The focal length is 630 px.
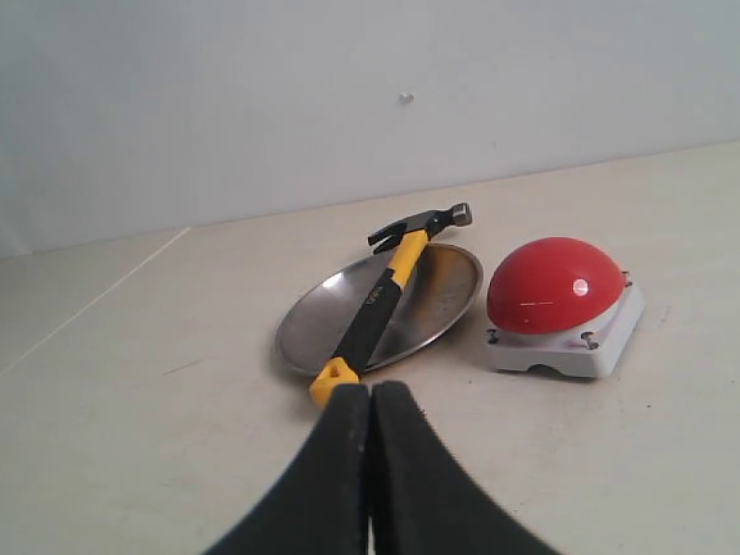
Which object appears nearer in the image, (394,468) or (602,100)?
(394,468)

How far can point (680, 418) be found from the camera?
0.366 metres

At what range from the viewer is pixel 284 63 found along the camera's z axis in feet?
2.647

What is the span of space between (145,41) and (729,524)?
34.76 inches

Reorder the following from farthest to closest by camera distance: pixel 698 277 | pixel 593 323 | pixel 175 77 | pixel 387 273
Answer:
pixel 175 77, pixel 387 273, pixel 698 277, pixel 593 323

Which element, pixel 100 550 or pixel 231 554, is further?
pixel 100 550

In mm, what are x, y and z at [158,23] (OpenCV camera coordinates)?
(-290, -349, 857)

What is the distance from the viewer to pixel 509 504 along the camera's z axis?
362 millimetres

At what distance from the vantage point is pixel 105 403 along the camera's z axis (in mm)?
667

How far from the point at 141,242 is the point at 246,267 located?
1.340ft

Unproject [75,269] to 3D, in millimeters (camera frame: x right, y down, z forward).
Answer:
(-549, -15, 1180)

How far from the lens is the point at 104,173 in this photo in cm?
113.4

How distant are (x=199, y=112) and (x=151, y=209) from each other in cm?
28.7

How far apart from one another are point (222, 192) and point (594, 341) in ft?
2.475

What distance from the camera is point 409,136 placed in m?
0.789

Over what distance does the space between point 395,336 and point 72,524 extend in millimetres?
298

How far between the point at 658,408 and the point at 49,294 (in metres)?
1.039

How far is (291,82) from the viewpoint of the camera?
0.821 metres

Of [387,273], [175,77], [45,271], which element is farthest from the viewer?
[45,271]

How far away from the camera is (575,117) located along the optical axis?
67.4cm

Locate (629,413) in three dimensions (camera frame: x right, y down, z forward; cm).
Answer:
(15.4, 8.0, 38.3)

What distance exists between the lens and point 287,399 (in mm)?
539

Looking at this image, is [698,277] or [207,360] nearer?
[698,277]
